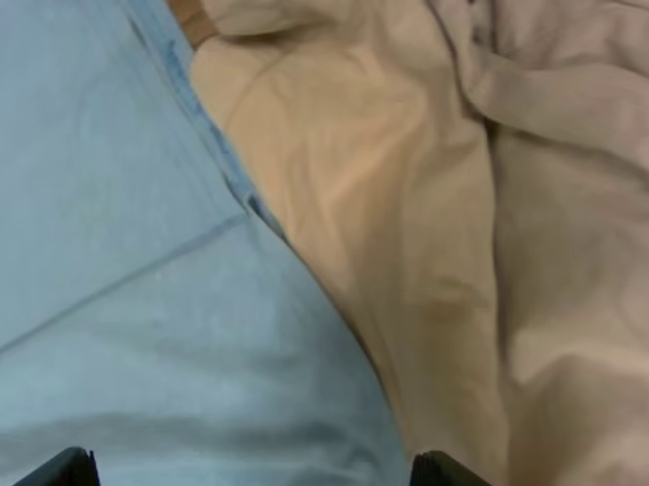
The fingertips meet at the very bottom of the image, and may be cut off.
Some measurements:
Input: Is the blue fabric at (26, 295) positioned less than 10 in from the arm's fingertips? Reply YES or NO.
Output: YES
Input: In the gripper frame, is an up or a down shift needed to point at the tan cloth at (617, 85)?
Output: up
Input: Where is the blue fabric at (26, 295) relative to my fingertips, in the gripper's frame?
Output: 4.5 in to the left, 1.6 in down and 6.4 in forward
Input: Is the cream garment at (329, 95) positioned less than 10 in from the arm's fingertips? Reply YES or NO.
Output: YES
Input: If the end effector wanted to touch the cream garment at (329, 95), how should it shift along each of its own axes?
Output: 1.2 in to the right, 2.1 in up and 5.9 in forward
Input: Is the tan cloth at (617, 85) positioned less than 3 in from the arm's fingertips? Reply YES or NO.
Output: NO
